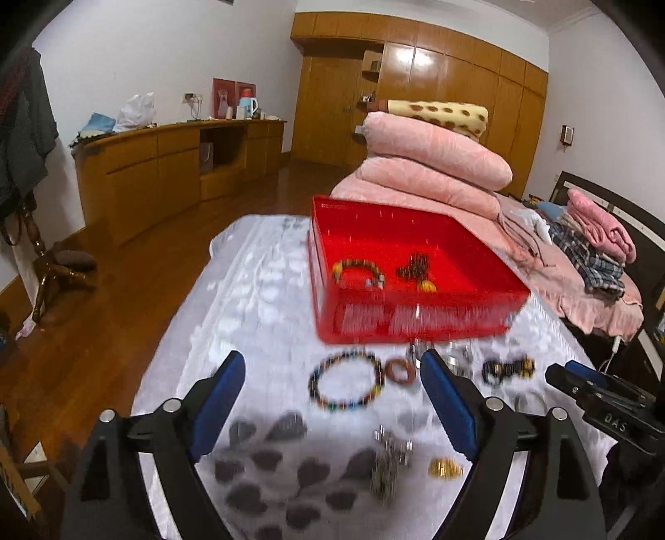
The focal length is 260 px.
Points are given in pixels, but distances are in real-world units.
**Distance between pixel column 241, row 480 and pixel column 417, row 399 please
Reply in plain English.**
I get 15.1 cm.

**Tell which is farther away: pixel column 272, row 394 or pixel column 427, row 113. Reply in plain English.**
Looks like pixel column 427, row 113.

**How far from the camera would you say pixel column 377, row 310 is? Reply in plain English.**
20.8 cm or so.

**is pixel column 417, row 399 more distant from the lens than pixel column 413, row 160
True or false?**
false

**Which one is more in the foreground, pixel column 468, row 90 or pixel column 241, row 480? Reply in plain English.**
Should be pixel column 241, row 480.

